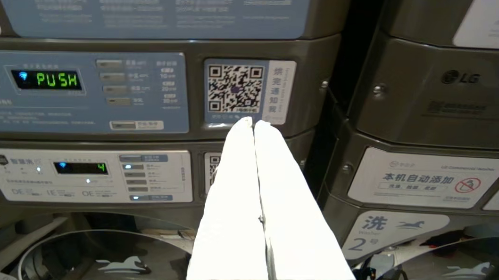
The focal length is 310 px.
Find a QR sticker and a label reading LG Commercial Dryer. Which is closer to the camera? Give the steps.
QR sticker: pixel (236, 80), depth ≈ 34.4 cm
Label reading LG Commercial Dryer: pixel (405, 179), depth ≈ 44.6 cm
Depths: 34.4 < 44.6
Closer: QR sticker
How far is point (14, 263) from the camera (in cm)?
62.9
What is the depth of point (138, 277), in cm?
65.6
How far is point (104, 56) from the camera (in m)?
0.31
